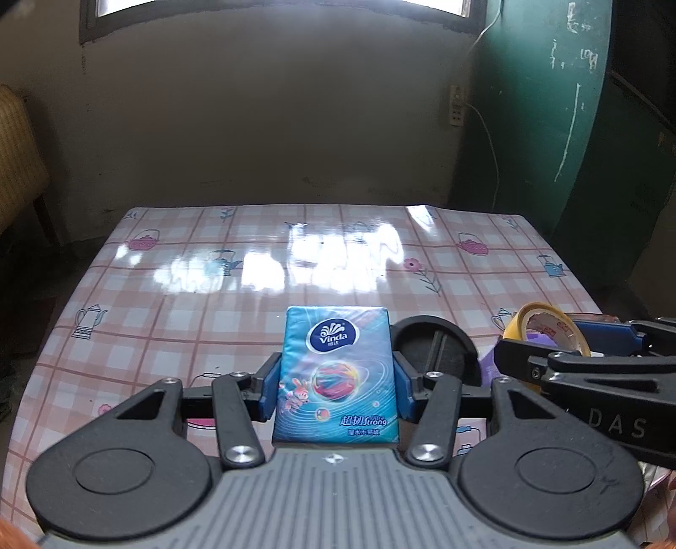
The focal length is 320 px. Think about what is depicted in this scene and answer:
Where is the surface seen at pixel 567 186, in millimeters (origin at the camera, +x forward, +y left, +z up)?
(646, -618, 273)

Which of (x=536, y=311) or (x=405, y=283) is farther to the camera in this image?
(x=405, y=283)

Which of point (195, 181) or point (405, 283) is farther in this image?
point (195, 181)

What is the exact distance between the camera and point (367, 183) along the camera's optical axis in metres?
1.171

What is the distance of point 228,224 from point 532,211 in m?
0.840

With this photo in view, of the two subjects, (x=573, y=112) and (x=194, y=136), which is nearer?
(x=573, y=112)

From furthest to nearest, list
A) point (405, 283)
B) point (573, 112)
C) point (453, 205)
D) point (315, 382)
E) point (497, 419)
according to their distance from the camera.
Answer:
1. point (453, 205)
2. point (573, 112)
3. point (405, 283)
4. point (315, 382)
5. point (497, 419)

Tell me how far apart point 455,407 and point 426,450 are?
23mm

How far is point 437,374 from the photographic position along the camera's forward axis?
107 mm

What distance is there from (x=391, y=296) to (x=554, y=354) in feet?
1.047

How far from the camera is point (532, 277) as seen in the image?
1.551 feet

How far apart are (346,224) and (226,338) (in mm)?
293

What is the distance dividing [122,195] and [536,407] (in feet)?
4.226

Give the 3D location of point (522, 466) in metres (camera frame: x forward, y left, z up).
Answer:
(0.049, -0.038, -0.037)

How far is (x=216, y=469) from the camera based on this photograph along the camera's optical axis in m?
0.056

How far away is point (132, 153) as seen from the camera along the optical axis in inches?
33.84

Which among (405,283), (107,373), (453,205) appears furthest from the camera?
(453,205)

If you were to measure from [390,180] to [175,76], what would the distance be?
2.910 ft

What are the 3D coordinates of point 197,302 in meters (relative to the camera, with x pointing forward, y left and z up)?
(0.380, 0.182, -0.018)

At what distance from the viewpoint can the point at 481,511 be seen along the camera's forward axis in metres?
0.041

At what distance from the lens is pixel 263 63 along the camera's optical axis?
789 mm

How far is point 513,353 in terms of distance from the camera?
133 mm

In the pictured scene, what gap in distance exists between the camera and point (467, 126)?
1043 millimetres
